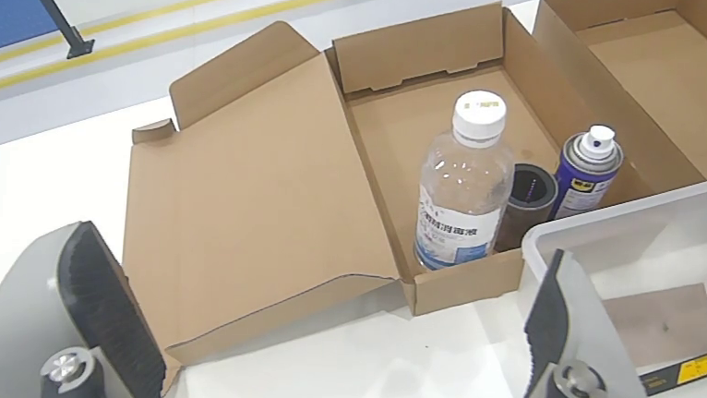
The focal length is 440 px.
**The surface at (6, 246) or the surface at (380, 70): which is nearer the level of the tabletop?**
The surface at (6, 246)

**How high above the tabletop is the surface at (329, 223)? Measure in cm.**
5.8 centimetres

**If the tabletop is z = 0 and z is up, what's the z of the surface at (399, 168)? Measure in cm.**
0.0 centimetres

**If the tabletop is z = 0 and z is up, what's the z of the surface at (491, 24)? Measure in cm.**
4.9 centimetres

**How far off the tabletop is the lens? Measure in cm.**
37.1 centimetres

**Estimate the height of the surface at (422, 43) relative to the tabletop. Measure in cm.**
4.7 centimetres

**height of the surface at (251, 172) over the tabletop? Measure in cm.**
3.5 centimetres

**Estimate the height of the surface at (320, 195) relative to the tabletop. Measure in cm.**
5.6 centimetres

